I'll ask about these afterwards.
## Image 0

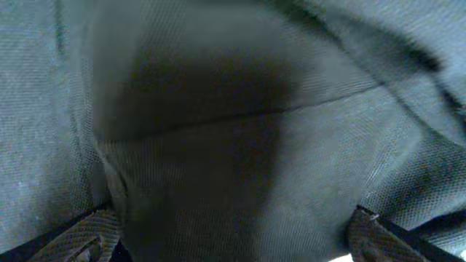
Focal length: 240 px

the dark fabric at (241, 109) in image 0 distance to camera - 9 centimetres
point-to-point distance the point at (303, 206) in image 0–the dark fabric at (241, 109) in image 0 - 5 centimetres
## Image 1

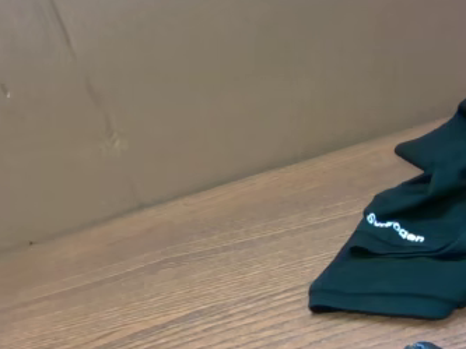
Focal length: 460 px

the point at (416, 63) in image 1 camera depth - 61 centimetres
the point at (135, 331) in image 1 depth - 40 centimetres
